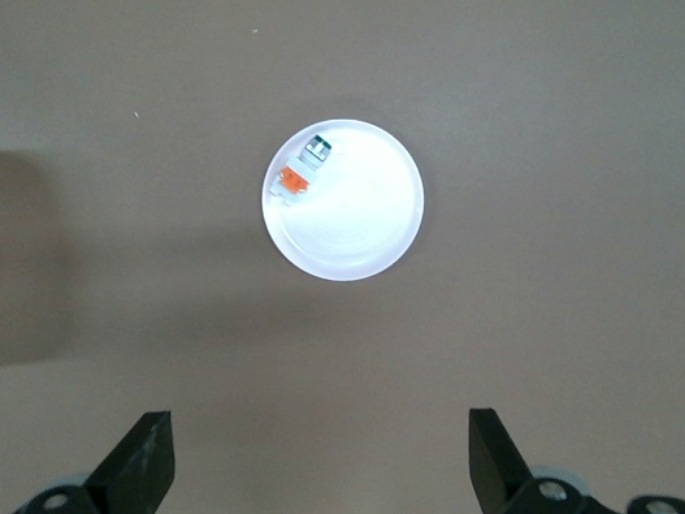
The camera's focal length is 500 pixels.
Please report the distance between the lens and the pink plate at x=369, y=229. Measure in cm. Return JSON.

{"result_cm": 59.1}

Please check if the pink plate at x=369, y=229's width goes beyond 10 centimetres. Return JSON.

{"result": true}

